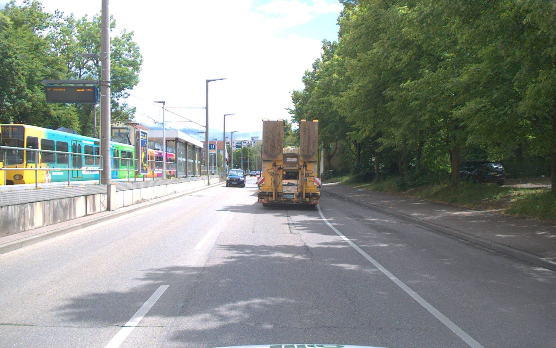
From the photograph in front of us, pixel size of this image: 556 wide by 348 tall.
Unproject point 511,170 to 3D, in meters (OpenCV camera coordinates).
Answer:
(14.92, -0.07, 30.50)

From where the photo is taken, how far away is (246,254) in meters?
8.69

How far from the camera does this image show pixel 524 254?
888cm

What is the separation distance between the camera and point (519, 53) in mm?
11168

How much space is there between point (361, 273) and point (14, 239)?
6711 mm

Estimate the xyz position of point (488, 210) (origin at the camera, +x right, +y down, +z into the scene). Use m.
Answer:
(7.15, 1.28, 16.18)

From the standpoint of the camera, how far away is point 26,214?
10.2 m

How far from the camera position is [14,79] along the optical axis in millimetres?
26756

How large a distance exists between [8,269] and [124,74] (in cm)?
4911

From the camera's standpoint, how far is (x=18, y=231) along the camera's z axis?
981cm

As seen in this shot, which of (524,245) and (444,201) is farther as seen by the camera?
(444,201)

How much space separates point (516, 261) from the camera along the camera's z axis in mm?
8454

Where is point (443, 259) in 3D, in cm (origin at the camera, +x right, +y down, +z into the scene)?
(291, 151, 843)

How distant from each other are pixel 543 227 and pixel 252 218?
8.29 m

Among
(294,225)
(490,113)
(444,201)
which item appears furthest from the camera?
(444,201)

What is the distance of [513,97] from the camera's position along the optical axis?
11714 millimetres

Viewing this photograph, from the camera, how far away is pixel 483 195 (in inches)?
759

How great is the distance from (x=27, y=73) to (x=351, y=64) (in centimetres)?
1971

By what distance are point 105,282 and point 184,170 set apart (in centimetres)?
2586

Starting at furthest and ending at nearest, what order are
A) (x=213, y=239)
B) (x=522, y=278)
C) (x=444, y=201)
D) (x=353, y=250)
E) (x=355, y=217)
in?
1. (x=444, y=201)
2. (x=355, y=217)
3. (x=213, y=239)
4. (x=353, y=250)
5. (x=522, y=278)

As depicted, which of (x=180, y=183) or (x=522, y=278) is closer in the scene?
(x=522, y=278)

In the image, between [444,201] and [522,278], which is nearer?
[522,278]

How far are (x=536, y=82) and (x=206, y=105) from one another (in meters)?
36.6
